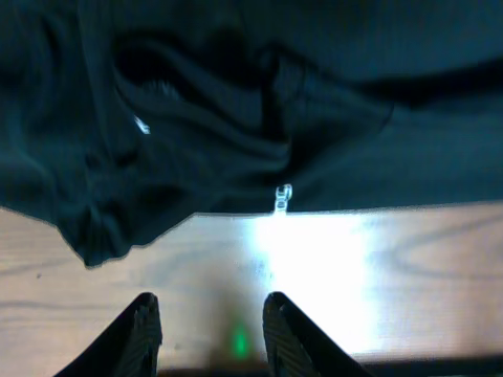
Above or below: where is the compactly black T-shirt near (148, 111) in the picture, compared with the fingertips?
In the picture, the compactly black T-shirt near (148, 111) is above the fingertips.
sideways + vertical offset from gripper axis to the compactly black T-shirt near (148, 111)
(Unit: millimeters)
To center the compactly black T-shirt near (148, 111) on the tool axis, the gripper moves 34 millimeters left and 28 millimeters up.
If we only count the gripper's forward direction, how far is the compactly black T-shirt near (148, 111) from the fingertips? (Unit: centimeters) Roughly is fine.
In the pointing direction, the distance still to close between the jaws and the compactly black T-shirt near (148, 111) is 12 centimeters.
